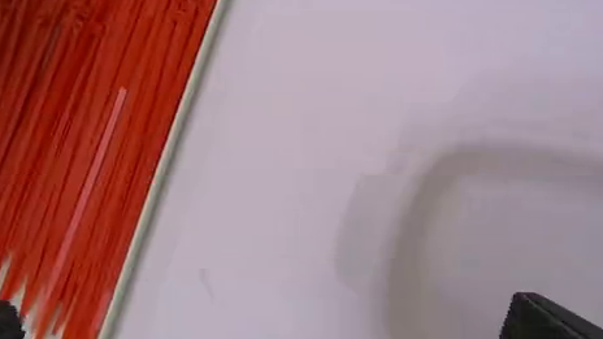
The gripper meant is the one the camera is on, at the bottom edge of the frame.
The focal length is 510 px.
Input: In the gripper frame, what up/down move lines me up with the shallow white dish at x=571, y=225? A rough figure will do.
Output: 9 centimeters down.
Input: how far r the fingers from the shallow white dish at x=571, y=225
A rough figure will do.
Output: 25 centimeters.
